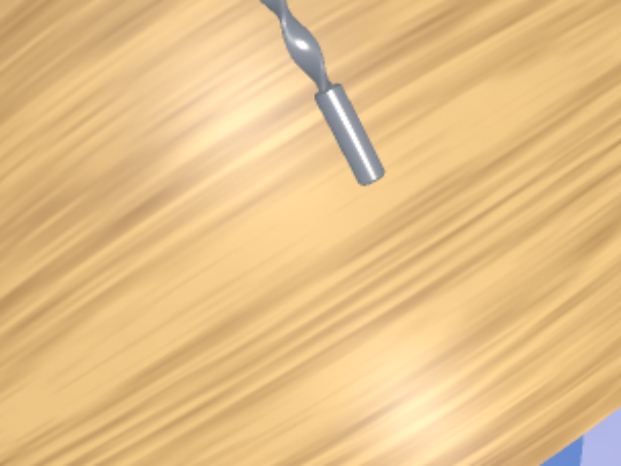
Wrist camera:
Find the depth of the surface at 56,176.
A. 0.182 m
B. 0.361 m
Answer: A. 0.182 m
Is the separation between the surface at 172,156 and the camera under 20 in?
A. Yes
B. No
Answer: A. Yes
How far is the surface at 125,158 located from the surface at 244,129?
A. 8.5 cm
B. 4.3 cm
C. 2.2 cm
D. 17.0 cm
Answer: B. 4.3 cm
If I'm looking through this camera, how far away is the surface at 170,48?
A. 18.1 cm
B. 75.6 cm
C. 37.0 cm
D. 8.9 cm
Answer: A. 18.1 cm
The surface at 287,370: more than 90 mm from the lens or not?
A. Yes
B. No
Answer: A. Yes
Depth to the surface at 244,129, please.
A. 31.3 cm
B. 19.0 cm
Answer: B. 19.0 cm
